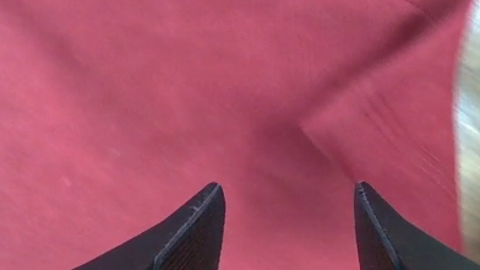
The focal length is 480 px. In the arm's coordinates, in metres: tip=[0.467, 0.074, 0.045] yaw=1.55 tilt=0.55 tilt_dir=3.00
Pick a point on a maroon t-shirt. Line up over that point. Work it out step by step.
Maroon t-shirt: at (151, 17)
Where the gripper would land: (283, 159)
Offset right in the image: about -0.042 m
Offset up in the image: about 0.051 m
Image right, in the arm's axes = (cos(yaw), sin(yaw)) = (cos(1.55), sin(1.55)) = (0.021, 1.000)
Image up, in the arm's axes = (-sin(yaw), cos(yaw)) = (-1.000, 0.021)
Move = offset right * image right + offset up * image up = -0.042 * (0.021, 1.000) + 0.051 * (-1.000, 0.021) = (-0.052, -0.041) m
Target = tip + move = (0.467, 0.074) + (-0.052, -0.041) = (0.415, 0.033) m
Length of the move = sqrt((-0.052)^2 + (-0.041)^2) = 0.066 m
Already lined up (within 0.02 m)? 0.066 >= 0.02, so no
